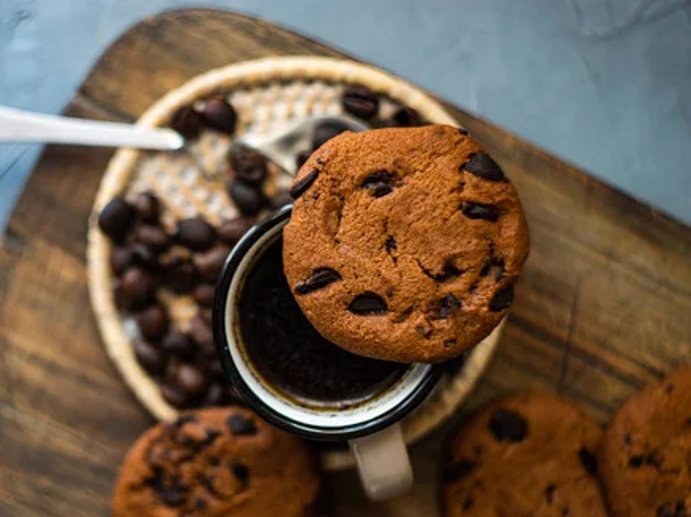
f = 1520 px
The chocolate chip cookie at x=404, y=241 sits 44.3 centimetres from the camera.
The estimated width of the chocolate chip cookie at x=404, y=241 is 7.0 centimetres.
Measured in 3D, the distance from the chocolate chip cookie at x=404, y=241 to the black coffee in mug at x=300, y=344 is 6.3 centimetres.
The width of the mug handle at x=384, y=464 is 1.6 centimetres.
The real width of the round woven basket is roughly 14.3 centimetres.
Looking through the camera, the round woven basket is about 53.2 centimetres away.
